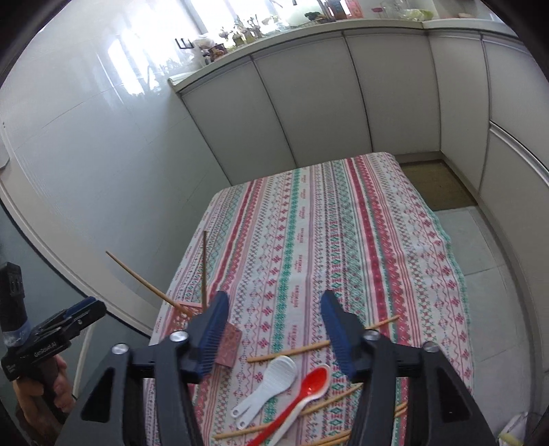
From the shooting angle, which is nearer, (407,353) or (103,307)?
(407,353)

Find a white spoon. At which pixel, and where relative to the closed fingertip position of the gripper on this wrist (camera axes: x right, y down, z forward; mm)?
(271,381), offset (-7, 168, 132)

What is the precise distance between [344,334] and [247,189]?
622mm

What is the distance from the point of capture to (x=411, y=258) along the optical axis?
0.303m

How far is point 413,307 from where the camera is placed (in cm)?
25.6

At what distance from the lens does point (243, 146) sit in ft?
3.295

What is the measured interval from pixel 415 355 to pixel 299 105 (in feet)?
3.255

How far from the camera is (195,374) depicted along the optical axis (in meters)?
0.061

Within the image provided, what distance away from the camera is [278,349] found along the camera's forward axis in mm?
298

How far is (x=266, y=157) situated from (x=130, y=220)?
0.732m

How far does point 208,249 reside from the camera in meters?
0.527

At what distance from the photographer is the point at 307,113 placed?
0.828 meters

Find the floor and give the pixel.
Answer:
(487,247)

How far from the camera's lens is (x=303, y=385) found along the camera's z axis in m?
0.237

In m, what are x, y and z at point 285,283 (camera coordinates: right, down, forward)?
(0.018, 0.074, 0.372)

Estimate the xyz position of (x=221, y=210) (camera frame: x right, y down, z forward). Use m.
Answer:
(-0.167, -0.094, 0.628)

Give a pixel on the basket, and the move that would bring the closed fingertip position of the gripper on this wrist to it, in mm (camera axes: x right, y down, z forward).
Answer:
(228, 347), offset (-75, 129, 169)

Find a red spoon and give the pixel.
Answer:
(305, 391)

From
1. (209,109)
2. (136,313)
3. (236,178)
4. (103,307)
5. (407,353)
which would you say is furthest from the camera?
(236,178)

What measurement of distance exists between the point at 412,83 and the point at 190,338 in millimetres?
1115

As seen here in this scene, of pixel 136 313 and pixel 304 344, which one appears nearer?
pixel 304 344
